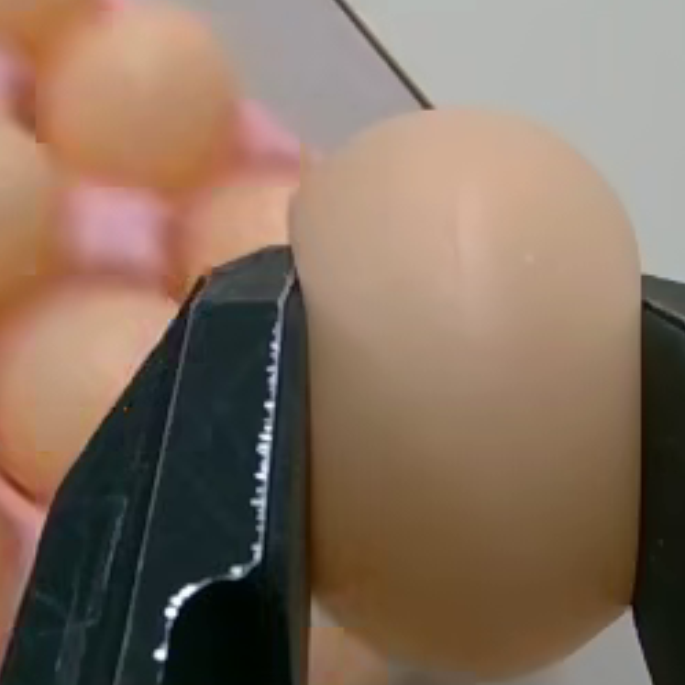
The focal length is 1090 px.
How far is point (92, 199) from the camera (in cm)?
20.5
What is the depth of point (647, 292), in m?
0.086
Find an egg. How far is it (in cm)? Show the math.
Position in the image: (463, 251)
Endpoints: (456, 112), (492, 678)
Size in pixels = √((492 − 456)² + (678 − 112)²) = 567 px
True size ≈ 4.6 cm
Depth = focal length × true size ÷ size in pixels = 1090 × 4.6 ÷ 567 = 8.8 cm
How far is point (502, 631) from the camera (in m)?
0.082
